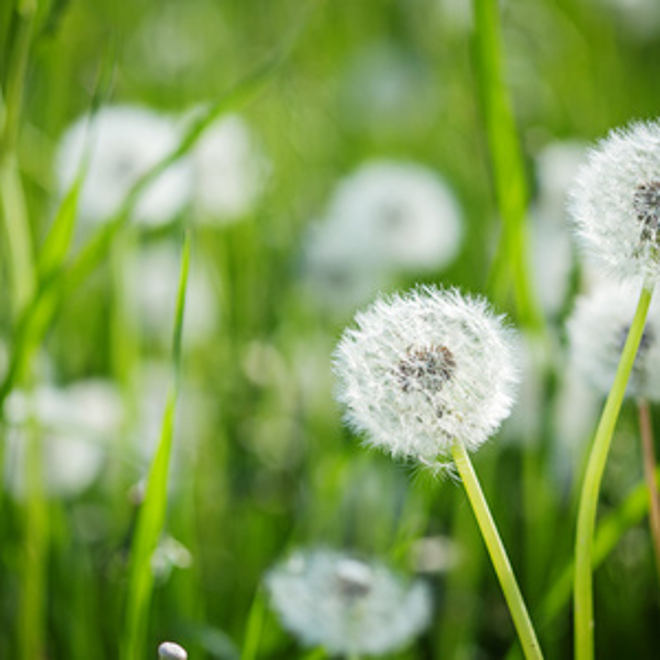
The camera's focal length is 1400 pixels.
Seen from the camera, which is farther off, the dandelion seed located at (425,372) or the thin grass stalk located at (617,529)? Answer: the thin grass stalk
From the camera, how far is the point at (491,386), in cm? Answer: around 31.8 cm
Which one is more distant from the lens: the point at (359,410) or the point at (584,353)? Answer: the point at (584,353)
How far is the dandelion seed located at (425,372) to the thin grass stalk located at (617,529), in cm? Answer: around 10.6 cm
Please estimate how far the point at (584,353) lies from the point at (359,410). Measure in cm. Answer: around 8.4 cm
